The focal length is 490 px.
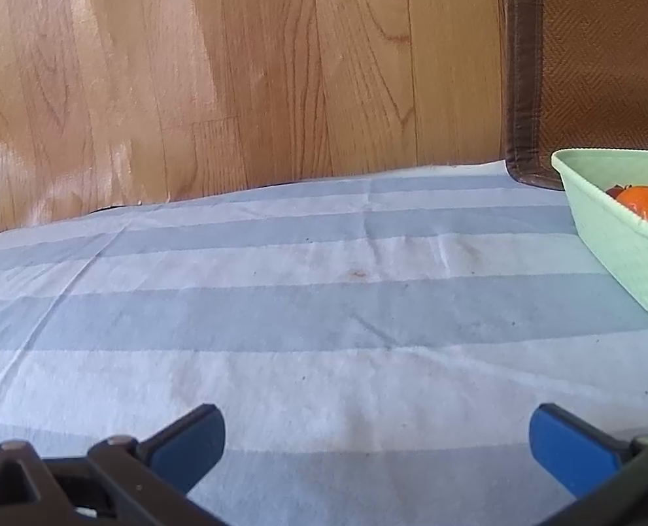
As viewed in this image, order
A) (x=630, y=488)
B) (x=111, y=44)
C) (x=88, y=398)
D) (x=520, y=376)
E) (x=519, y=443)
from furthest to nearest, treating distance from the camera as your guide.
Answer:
(x=111, y=44)
(x=88, y=398)
(x=520, y=376)
(x=519, y=443)
(x=630, y=488)

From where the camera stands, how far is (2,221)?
20.09 inches

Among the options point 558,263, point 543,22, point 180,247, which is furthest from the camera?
point 543,22

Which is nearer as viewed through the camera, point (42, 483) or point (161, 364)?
point (42, 483)

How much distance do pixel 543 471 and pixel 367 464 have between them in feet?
0.198

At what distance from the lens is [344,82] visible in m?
0.458

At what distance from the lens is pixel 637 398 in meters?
0.158

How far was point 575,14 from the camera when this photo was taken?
38.5 cm

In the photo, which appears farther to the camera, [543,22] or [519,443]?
[543,22]

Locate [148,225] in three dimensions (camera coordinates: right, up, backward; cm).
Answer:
(-16.0, 3.5, -42.3)

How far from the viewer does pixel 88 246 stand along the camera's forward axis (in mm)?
389

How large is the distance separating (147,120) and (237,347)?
353mm

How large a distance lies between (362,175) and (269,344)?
0.312 m

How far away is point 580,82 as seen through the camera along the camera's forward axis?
41.6 centimetres

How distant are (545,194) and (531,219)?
7.4 cm

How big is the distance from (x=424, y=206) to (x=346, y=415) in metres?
0.235

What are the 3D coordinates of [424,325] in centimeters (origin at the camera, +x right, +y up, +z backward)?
(4.8, -2.9, -22.6)

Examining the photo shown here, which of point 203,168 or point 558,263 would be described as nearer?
point 558,263

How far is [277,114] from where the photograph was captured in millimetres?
475

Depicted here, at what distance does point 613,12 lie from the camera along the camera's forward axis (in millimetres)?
378

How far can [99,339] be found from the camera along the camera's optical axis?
249 millimetres

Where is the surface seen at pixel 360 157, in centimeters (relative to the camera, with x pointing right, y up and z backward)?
(3.6, 10.8, -49.3)

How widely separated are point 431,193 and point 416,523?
324 mm
